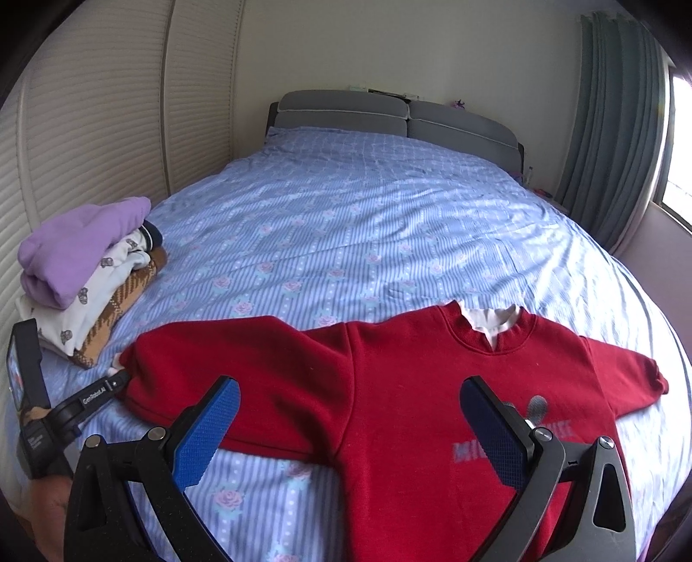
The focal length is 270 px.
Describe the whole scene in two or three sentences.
The photo shows a bedroom with a large bed covered in blue floral, striped bedding and a grey padded headboard against the far wall. A red sweatshirt lies spread out at the near end of the bed, with a pile of folded clothes topped by a purple item to the left. Dark gripper jaws with blue pads reach in from the bottom, another handheld device is at the left edge, and a grey-green curtain hangs beside a window on the right.
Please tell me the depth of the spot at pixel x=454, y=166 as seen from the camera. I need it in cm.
around 117.0 cm
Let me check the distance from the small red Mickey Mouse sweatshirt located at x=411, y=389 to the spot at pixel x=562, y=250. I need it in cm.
around 67.6 cm
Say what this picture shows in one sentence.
A red sweatshirt is spread out on a bed with blue patterned bedding, next to a stack of folded clothes, with gripper jaws in the foreground.
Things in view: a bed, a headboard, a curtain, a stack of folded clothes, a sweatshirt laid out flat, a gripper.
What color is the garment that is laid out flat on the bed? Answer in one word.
Red
